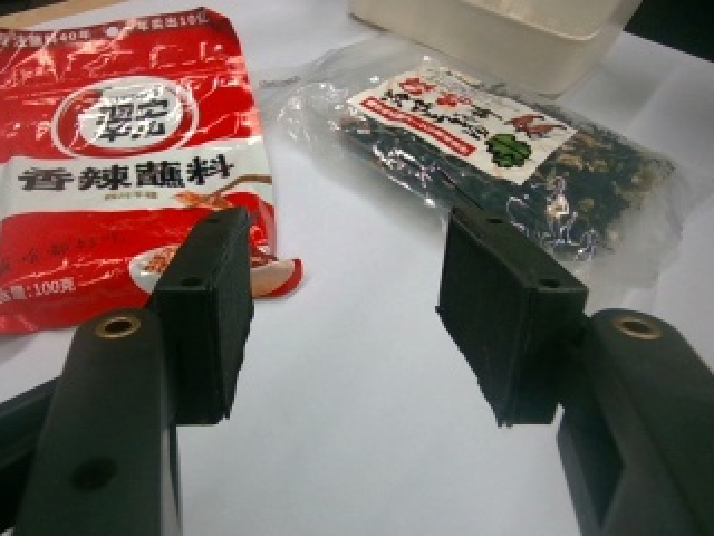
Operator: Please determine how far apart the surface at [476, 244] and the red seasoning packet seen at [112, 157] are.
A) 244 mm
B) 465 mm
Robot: A) 244 mm
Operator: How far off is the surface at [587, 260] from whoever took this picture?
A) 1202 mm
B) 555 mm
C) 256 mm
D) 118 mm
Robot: C) 256 mm
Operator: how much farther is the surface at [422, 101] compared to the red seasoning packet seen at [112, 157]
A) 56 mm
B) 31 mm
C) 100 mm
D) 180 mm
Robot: A) 56 mm
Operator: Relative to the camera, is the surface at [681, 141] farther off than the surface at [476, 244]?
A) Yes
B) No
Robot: A) Yes
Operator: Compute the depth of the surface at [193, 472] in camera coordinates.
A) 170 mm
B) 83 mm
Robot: A) 170 mm
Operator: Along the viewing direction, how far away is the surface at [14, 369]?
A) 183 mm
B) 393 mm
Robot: A) 183 mm
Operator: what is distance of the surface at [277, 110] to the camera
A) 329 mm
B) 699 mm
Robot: A) 329 mm
